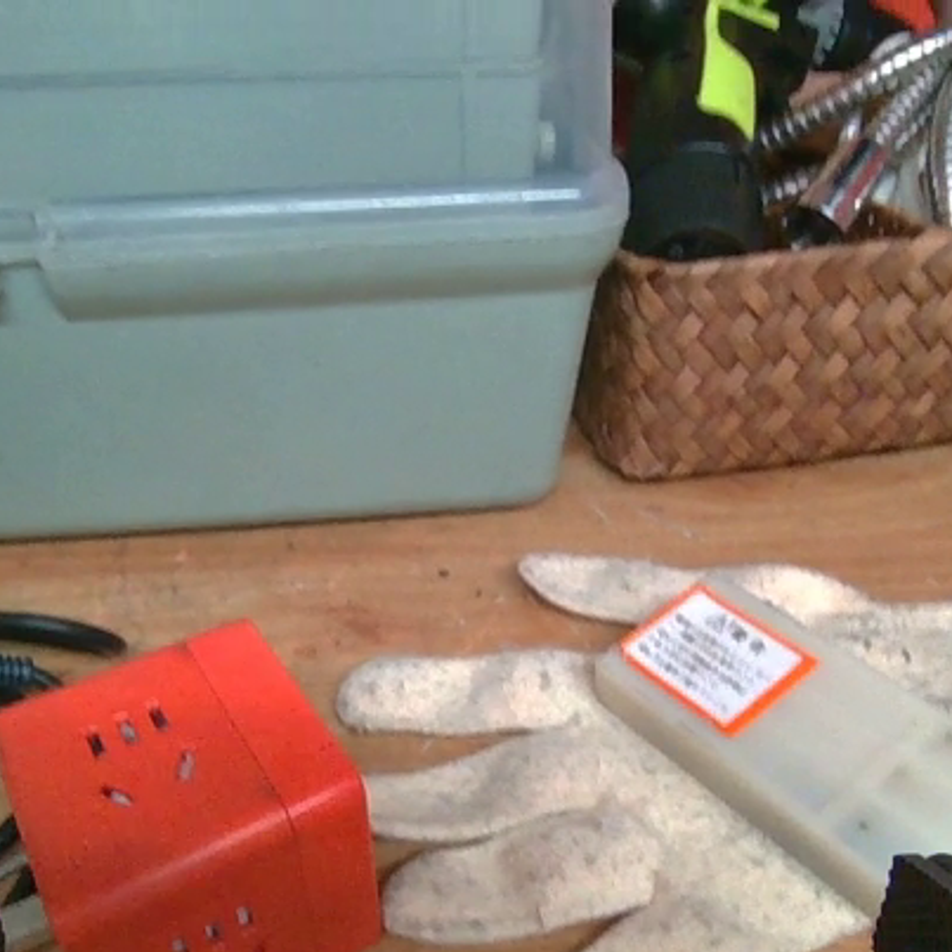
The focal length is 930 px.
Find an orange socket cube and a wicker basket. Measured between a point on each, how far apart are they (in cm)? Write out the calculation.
Orange socket cube: at (183, 839), depth ~ 16.2 cm
Wicker basket: at (863, 331), depth ~ 32.1 cm
Offset in the image plane ~ 23.6 cm
Depth offset = 32.1 - 16.2 = 15.9 cm
Distance = sqrt(offset in the image plane**2 + depth offset**2) = sqrt(23.6**2 + 15.9**2) = 28.5 cm
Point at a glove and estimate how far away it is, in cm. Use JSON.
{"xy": [650, 827], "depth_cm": 22.3}
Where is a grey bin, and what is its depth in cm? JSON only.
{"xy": [131, 261], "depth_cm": 25.3}
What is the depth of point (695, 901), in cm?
20.6
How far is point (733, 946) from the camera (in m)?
0.197
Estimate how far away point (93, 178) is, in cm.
25.3
